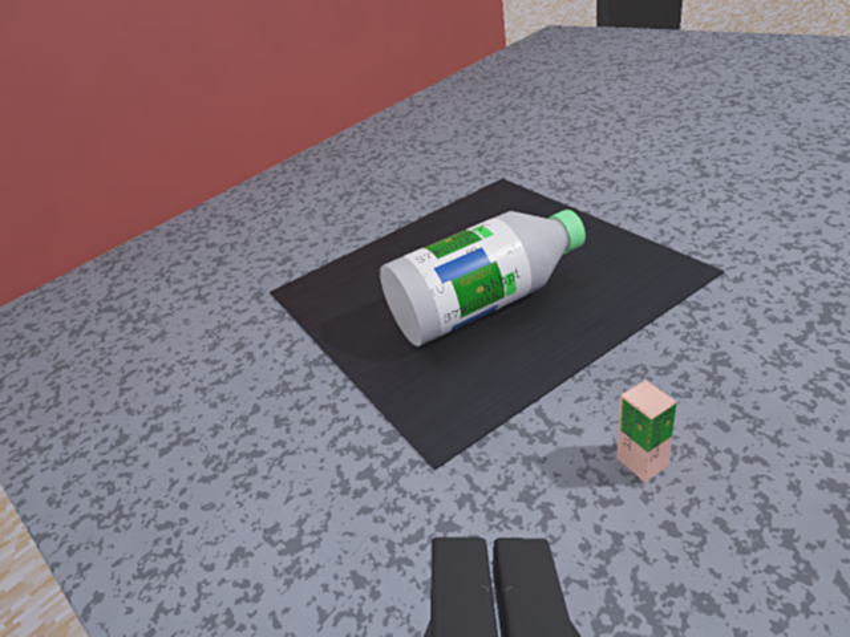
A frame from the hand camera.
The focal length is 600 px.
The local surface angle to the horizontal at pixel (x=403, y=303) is 90 degrees.
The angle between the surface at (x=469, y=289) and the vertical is 20 degrees.
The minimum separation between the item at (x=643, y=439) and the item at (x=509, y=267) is 13.2 cm.
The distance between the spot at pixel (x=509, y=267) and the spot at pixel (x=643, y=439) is 15.5 cm.
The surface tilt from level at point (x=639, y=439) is 90 degrees.
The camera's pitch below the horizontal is 38 degrees.
